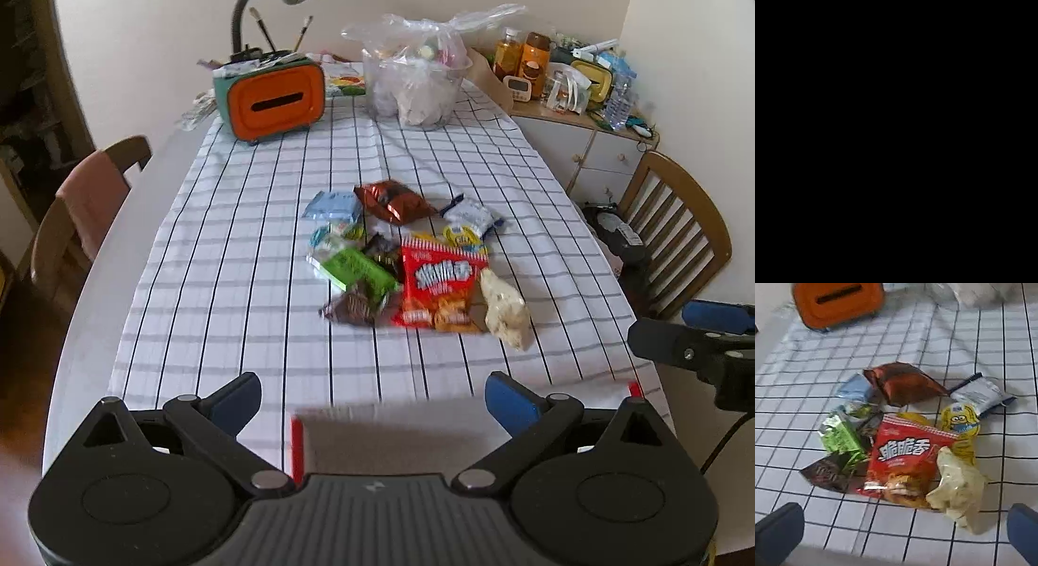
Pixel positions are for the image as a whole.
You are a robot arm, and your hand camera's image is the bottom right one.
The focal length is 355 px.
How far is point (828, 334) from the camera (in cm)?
74.6
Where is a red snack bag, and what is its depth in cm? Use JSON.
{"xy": [905, 462], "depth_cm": 39.4}
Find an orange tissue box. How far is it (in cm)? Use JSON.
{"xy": [838, 293], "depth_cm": 69.9}
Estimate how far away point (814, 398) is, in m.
0.589
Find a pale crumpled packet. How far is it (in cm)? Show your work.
Location: (957, 485)
Edges: (945, 515), (977, 468)
Apparent span = sqrt((977 - 945)^2 + (515 - 468)^2) = 57 px
Real span: about 5.9 cm
Depth = focal length * real span / apparent span = 355 * 5.9 / 57 = 36.7 cm
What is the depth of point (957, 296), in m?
0.695
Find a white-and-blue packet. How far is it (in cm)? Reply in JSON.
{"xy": [981, 393], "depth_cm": 48.7}
